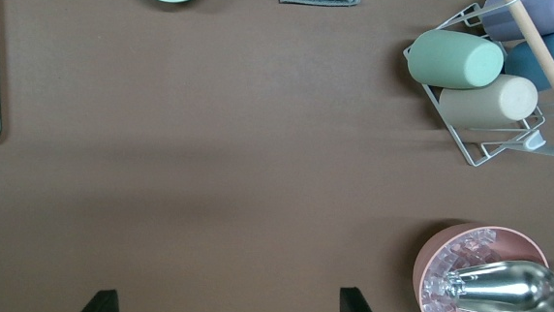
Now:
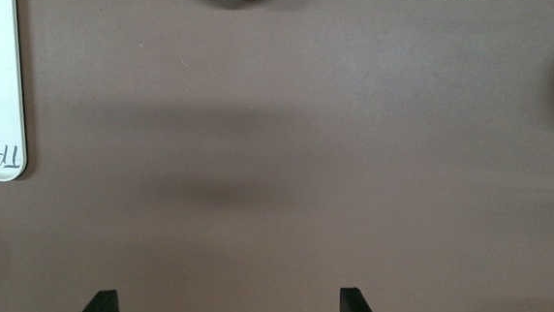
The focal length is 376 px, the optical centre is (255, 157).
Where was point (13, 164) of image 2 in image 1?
out of view
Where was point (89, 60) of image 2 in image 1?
[56, 48]
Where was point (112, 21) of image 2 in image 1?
[75, 18]
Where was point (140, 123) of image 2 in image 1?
[98, 97]
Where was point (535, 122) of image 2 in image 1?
[378, 92]
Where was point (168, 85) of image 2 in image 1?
[120, 67]
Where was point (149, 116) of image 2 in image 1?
[105, 91]
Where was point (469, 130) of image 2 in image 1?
[337, 98]
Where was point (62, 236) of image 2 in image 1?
[30, 193]
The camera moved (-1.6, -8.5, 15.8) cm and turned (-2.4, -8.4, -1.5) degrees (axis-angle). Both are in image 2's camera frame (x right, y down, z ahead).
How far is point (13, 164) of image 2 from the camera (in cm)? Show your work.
Match in image 1: out of view, so can't triangulate
Depth by eye ≈ 49.4 cm
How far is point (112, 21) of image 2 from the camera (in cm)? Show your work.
Match in image 1: (75, 18)
Lens distortion: small
With the camera's turn undone = (75, 18) rotated by (2.4, 8.4, 1.5) degrees = (140, 4)
Parallax in x = 140 − 112 = 28 px
Pixels from centre = 140 − 255 = -115 px
Depth = (focal length × move right − pixels from centre × move ahead) ÷ parallax = (376 × (-1.6) − (-115) × 15.8) ÷ 28 = (-601.6 − (-1817)) ÷ 28 = 1215.4 ÷ 28 = 43.4 cm
